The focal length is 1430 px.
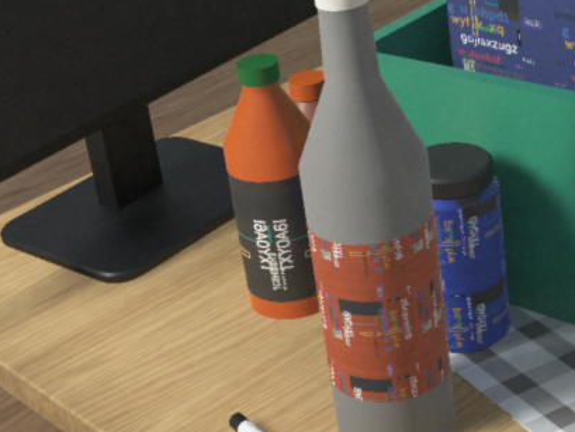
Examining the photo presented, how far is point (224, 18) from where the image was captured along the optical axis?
4.119 feet

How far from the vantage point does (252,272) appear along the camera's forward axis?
104.3 cm

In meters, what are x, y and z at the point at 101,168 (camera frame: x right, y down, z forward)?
(-0.158, -0.041, 1.213)

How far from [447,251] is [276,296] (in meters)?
0.160

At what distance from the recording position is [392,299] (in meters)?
0.838

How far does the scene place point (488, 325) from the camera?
37.88 inches

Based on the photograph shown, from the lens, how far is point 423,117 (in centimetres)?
100.2

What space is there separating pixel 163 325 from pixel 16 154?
185 millimetres

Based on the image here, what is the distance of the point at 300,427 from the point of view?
929 millimetres

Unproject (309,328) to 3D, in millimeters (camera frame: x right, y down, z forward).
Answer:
(16, 81, 1033)

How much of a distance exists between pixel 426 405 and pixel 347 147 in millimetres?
180

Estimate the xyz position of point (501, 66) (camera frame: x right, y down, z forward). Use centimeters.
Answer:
(15.8, -11.0, 105.8)

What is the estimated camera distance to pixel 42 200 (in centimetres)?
128.7

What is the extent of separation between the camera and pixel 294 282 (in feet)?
3.389

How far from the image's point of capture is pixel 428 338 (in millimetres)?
862
